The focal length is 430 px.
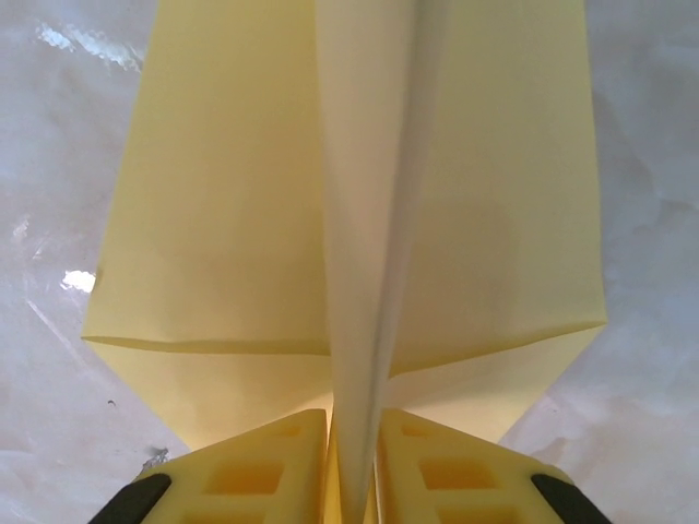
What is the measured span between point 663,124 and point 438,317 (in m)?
0.060

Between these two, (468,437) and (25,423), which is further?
(25,423)

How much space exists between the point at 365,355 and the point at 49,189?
0.077 metres

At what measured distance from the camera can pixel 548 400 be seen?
0.359 ft

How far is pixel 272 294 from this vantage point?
97mm

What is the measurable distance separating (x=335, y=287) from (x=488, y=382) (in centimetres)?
4.5

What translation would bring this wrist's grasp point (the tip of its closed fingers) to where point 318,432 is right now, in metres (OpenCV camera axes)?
(-0.006, -0.005, -0.014)

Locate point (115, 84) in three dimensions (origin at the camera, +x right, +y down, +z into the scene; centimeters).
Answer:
(-4.5, -3.5, 8.2)

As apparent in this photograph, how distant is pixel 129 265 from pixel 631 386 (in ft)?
0.410

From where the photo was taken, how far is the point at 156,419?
111 millimetres

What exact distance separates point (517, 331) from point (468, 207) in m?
0.033

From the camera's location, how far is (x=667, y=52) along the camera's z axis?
8.1 cm

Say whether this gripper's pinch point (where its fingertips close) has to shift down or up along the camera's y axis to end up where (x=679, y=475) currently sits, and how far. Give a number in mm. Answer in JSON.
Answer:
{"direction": "down", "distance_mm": 23}

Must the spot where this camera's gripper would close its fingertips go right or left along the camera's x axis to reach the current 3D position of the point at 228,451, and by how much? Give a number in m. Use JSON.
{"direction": "left", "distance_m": 0.021}

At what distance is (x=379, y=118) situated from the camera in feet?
0.276

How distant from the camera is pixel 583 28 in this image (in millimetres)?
79

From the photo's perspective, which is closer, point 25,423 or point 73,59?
point 73,59

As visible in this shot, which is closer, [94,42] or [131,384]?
[94,42]

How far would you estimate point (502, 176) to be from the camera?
0.286 feet

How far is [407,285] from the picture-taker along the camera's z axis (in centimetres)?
9.6

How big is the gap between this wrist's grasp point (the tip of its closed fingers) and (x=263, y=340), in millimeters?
29

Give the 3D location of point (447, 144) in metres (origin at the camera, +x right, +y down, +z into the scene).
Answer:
(0.019, -0.024, 0.085)

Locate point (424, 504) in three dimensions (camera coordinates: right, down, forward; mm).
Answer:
(10, 32, 57)

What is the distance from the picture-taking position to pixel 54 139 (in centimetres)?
8.6
